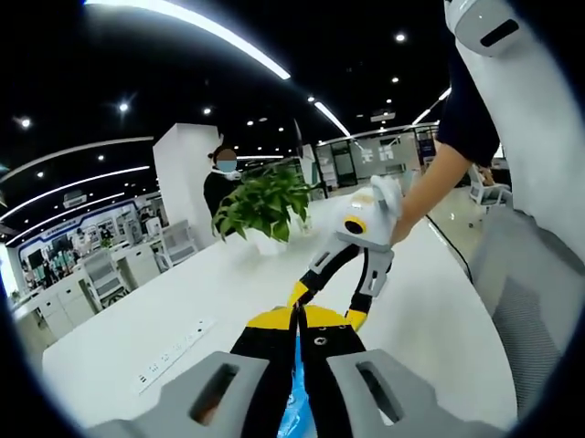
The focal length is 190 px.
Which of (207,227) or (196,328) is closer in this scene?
(196,328)

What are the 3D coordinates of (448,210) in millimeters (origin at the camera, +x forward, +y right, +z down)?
(2777, 2843, -170)

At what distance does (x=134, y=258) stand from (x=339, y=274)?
2.467 metres

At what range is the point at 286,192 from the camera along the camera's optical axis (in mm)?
683

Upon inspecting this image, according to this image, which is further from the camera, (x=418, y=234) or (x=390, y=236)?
(x=418, y=234)

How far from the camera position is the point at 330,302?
0.384 m

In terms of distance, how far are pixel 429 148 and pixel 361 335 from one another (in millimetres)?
6459

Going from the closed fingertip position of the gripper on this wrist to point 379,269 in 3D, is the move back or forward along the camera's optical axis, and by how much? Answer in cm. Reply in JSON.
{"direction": "forward", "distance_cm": 9.3}

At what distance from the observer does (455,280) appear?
0.960 feet

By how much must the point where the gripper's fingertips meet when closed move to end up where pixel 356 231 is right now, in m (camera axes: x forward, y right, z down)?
(0.096, 0.064, -0.045)

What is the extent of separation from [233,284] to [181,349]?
0.961ft

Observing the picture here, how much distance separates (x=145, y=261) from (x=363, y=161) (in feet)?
19.145

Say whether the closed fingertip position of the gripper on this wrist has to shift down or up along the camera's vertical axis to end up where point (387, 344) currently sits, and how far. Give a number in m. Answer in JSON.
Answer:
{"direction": "down", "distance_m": 0.137}

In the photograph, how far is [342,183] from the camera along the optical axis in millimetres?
5688

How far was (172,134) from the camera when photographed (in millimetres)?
2608

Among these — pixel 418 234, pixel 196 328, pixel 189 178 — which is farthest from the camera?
pixel 189 178

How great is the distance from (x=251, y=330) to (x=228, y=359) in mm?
26

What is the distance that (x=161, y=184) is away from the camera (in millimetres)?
3004

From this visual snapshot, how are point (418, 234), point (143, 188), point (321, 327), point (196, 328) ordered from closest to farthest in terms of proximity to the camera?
point (321, 327)
point (196, 328)
point (418, 234)
point (143, 188)

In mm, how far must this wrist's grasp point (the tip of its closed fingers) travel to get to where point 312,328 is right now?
38

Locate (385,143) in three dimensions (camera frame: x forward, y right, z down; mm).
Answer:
(5143, 2731, -2326)

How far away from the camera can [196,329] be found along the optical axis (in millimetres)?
355

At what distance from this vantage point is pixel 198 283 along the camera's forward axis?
2.026 feet

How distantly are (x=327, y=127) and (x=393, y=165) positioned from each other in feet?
7.636

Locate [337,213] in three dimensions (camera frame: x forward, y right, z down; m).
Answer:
(0.217, 0.047, -0.007)

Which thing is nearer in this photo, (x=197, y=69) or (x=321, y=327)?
(x=321, y=327)

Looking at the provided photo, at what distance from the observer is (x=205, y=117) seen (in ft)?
10.125
